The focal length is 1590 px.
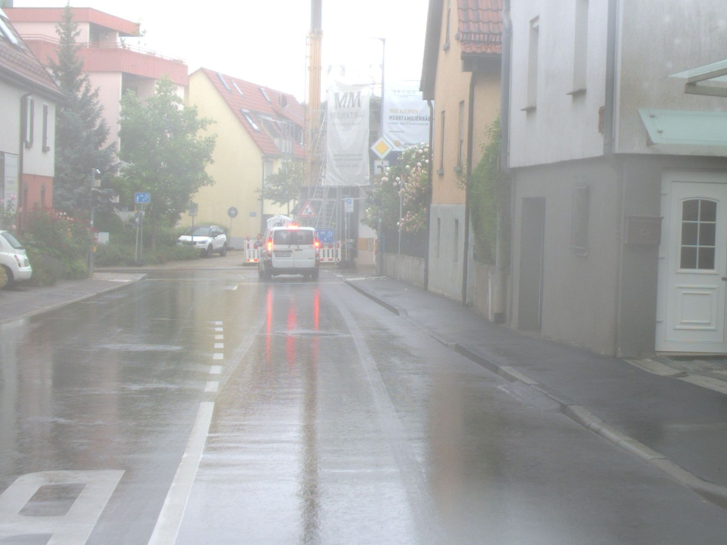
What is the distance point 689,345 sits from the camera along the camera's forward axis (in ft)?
59.5

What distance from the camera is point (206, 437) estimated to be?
39.3ft

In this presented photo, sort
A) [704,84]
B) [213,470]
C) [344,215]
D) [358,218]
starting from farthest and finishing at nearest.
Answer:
1. [358,218]
2. [344,215]
3. [704,84]
4. [213,470]

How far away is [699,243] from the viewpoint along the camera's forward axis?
59.4 ft

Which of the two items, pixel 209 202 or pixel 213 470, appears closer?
pixel 213 470

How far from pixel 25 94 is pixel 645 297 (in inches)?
1361

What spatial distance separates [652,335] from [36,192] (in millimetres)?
37906

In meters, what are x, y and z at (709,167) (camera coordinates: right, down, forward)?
(3.92, -1.18, 17.98)

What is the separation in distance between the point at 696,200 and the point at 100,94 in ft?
200

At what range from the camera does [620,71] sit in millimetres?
18100

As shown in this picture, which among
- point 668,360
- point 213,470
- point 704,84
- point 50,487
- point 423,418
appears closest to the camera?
point 50,487

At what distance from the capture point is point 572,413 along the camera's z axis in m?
13.7

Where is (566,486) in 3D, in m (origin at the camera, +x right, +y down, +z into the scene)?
(1.24, 1.30, 9.72)

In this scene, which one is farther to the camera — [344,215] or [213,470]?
[344,215]

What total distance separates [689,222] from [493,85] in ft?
46.3

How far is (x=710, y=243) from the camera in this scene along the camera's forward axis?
1809 cm

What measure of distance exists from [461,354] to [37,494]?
1123cm

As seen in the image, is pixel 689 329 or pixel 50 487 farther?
pixel 689 329

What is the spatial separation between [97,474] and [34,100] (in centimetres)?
4243

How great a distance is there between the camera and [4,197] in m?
43.6

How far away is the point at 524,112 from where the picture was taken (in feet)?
84.4

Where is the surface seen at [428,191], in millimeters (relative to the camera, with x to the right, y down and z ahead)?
(1749, -2164, 42652)

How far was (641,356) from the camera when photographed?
1798 cm
